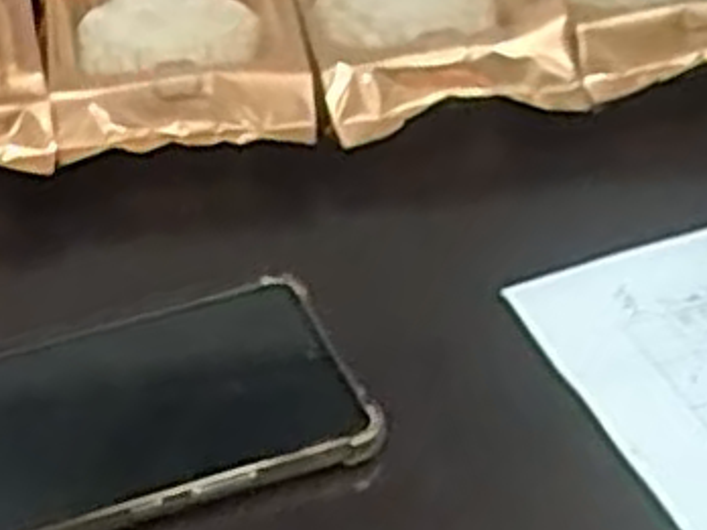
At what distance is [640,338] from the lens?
42.5cm

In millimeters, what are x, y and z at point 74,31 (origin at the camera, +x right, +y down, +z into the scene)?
(-112, -94, 505)

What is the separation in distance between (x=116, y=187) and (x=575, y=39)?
0.591 ft

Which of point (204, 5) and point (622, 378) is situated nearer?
point (622, 378)

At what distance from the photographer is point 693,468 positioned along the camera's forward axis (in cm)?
38.6

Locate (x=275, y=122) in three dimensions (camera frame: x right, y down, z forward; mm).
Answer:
(-29, -53, 475)

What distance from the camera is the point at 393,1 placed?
0.512m

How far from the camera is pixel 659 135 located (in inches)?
19.67

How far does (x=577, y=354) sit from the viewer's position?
1.366ft

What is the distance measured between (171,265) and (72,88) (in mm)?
76

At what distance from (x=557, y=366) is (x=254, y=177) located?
133mm

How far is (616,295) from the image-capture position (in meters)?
0.437

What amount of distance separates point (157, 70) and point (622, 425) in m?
0.210

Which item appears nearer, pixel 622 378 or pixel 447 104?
pixel 622 378

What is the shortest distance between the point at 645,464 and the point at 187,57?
0.727 feet

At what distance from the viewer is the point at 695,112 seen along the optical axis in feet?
1.638

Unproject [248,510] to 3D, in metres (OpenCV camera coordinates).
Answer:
(-0.031, 0.073, 0.372)

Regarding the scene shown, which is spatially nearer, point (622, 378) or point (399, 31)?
point (622, 378)

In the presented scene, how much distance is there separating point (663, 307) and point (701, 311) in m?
0.013

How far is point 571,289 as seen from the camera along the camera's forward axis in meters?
0.442

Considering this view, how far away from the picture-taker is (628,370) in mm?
414
